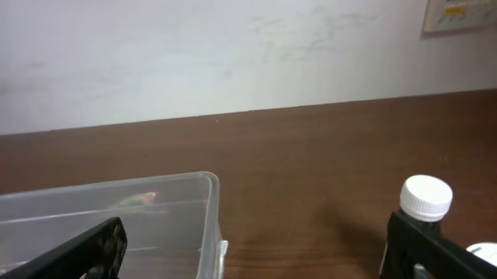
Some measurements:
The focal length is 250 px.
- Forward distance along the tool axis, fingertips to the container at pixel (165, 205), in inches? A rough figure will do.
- 6 in
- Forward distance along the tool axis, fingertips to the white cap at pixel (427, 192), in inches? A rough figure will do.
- 3 in
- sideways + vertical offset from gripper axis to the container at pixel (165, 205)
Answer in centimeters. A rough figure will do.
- left by 9 cm / down by 11 cm
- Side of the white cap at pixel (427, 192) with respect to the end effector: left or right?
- right
